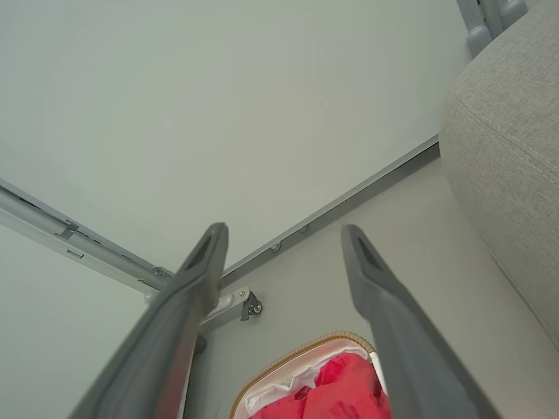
the surface at x=367, y=123 z-depth:
0.610 meters
the surface at x=476, y=263 depth (from camera):
0.498 meters
the surface at x=476, y=263 to the surface at x=300, y=378 straight line:
0.363 meters
camera proximity the surface at x=300, y=378 vs the surface at x=534, y=354:
The surface at x=534, y=354
the surface at x=69, y=308 to the surface at x=71, y=313 dist:
0.012 meters
depth to the surface at x=69, y=308:
0.593 meters
the surface at x=71, y=313 depth value:
0.590 meters
depth reading for the surface at x=116, y=201:
0.700 meters
